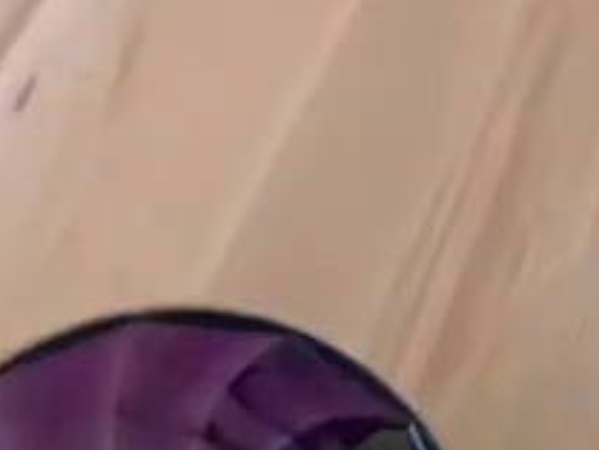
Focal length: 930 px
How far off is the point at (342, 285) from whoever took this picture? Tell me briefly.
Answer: Looks like 262 mm.
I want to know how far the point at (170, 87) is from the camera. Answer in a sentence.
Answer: The depth is 291 mm.
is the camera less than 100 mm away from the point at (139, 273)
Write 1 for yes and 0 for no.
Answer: 0
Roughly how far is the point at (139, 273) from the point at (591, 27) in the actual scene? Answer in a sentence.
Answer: I'd say 155 mm.
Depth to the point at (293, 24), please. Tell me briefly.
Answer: Somewhere near 295 mm.
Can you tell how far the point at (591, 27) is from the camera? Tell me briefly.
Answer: 285 mm from the camera.
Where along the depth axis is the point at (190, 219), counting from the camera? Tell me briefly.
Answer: Roughly 275 mm.
